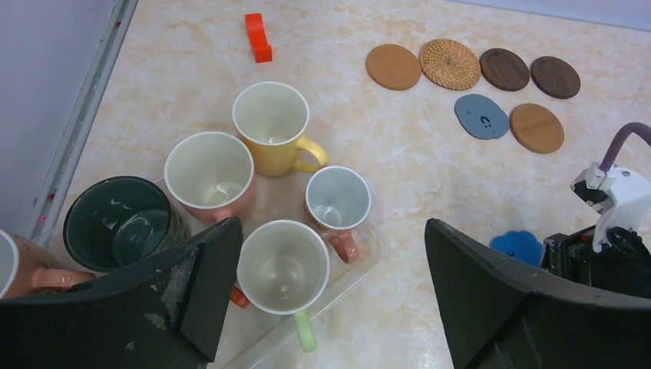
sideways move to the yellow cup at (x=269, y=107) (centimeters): 7 to the left
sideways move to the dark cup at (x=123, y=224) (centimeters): 23 to the left
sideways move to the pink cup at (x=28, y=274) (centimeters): 25 to the left
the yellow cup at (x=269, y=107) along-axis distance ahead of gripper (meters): 0.24
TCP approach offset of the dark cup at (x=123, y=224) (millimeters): 118
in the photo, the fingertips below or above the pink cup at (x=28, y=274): above
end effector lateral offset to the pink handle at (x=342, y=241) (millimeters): 12 to the right
